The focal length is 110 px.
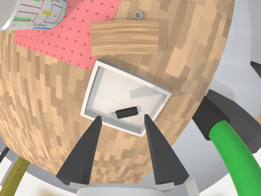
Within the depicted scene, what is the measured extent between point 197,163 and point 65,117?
2193 millimetres

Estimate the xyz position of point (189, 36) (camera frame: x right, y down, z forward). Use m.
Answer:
(0.104, -0.109, 0.163)

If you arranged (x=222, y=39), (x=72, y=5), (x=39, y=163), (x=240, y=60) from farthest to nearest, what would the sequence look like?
(x=240, y=60) > (x=39, y=163) > (x=222, y=39) > (x=72, y=5)

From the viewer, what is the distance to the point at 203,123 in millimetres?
261

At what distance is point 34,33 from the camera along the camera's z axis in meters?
0.15

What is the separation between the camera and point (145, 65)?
18.9 centimetres

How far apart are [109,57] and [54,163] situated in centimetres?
49.0

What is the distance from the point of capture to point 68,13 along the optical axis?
0.463 feet

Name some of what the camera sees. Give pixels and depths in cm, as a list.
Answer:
- tray (122, 96): 21.3 cm
- plug (125, 112): 21.8 cm
- nut (136, 13): 14.5 cm
- block (125, 37): 14.3 cm
- can (37, 18): 9.1 cm

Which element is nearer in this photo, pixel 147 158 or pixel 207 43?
pixel 207 43

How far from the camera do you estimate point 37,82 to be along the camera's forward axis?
198 millimetres

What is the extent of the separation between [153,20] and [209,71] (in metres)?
0.15

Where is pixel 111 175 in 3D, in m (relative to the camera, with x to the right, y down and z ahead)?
(-0.073, 0.304, 0.373)

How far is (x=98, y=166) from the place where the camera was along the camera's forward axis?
1.112 ft

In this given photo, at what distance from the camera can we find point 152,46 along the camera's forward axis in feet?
0.49

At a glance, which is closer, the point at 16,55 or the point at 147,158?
the point at 16,55

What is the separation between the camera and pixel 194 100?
222 millimetres

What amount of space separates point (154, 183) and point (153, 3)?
2615 millimetres
